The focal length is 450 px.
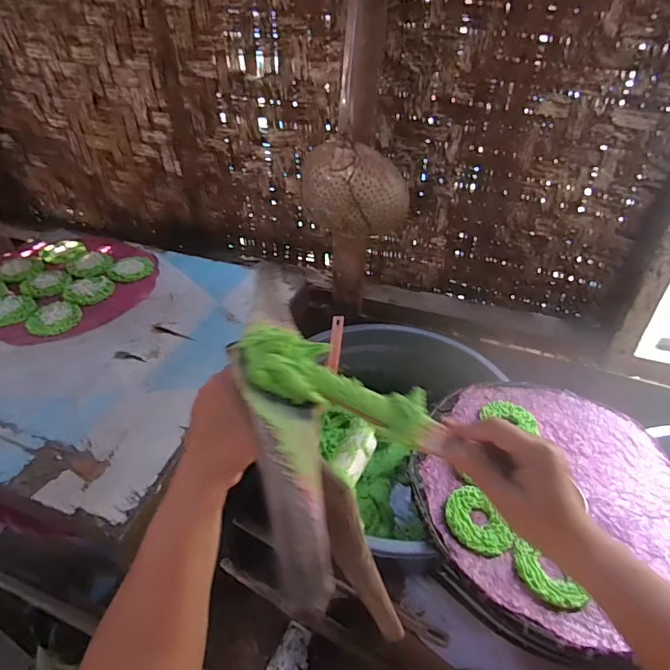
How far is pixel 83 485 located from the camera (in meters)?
0.498

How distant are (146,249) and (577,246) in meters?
0.834

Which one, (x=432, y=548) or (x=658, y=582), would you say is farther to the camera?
(x=432, y=548)

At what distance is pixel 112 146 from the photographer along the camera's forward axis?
1.015 m

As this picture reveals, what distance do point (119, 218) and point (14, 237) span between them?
343mm

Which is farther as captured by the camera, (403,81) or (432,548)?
(403,81)

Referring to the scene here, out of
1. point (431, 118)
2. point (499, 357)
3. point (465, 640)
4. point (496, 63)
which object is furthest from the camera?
point (499, 357)

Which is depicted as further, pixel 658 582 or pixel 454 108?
pixel 454 108

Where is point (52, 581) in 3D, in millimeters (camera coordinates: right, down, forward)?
(-387, 337, 619)

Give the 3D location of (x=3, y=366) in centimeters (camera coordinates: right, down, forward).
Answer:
(-47.6, 4.5, 64.3)

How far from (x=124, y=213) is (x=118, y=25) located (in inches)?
16.66

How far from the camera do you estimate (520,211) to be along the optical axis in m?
0.848

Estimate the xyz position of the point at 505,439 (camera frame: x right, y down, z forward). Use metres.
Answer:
(0.127, 0.078, 0.338)

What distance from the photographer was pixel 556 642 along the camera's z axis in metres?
0.446

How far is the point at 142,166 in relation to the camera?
102.5 centimetres

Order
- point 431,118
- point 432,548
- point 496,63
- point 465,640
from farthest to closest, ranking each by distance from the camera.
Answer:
point 431,118 → point 496,63 → point 465,640 → point 432,548

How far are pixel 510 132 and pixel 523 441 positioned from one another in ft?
2.080

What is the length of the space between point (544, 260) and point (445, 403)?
403mm

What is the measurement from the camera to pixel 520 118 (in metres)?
0.755

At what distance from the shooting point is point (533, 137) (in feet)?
2.509

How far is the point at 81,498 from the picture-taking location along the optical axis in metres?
0.484

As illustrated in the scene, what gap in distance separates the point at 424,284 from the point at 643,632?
30.01 inches

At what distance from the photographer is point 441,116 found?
2.598 feet
